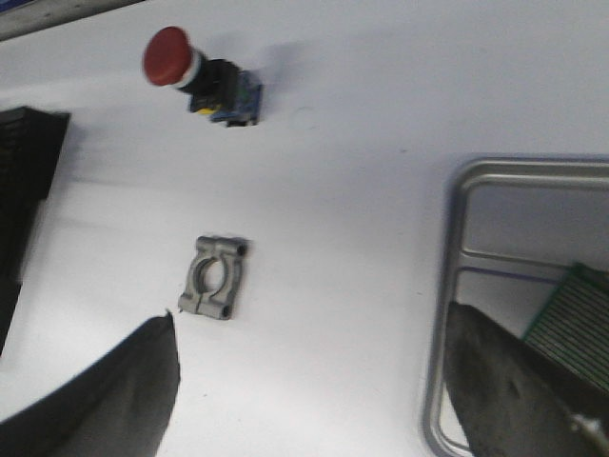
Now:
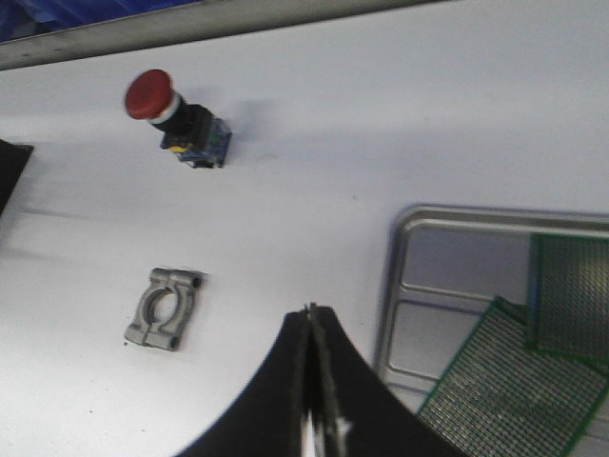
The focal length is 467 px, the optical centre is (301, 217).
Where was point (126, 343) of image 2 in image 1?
[180, 311]
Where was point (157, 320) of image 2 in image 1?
[207, 289]
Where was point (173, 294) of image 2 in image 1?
[220, 263]
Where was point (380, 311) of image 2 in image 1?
[438, 281]
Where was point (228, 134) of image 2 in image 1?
[259, 87]
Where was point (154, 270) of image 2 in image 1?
[199, 239]
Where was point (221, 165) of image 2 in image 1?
[255, 122]
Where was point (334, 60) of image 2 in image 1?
out of view
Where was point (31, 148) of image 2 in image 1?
[68, 115]
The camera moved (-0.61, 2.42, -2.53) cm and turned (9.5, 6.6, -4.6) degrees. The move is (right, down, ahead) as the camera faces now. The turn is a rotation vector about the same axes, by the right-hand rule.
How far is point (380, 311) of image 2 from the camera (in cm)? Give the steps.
Same point in image 1: (438, 281)
Lens distortion: small
Without the rotation = (438, 281) rotated by (-9.5, -6.6, 4.6) degrees = (377, 369)
Parallax in y = 369 - 311 = 58 px
Pixels from centre = 369 - 217 = 152 px
Depth = (focal length × move down - pixels from centre × move ahead) / parallax = (467 × 2.42 - 152 × (-2.53)) / 58 = (1130.14 - (-384.56)) / 58 = 1514.7 / 58 = 26.1 cm
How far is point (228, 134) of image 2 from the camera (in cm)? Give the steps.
Same point in image 1: (259, 87)
Lens distortion: small
Without the rotation = (259, 87) rotated by (-9.5, -6.6, 4.6) degrees = (214, 161)
Parallax in y = 161 - 134 = 27 px
Pixels from centre = 161 - 217 = -56 px
Depth = (focal length × move down - pixels from centre × move ahead) / parallax = (467 × 2.42 - (-56) × (-2.53)) / 27 = (1130.14 - 141.68) / 27 = 988.46 / 27 = 36.6 cm
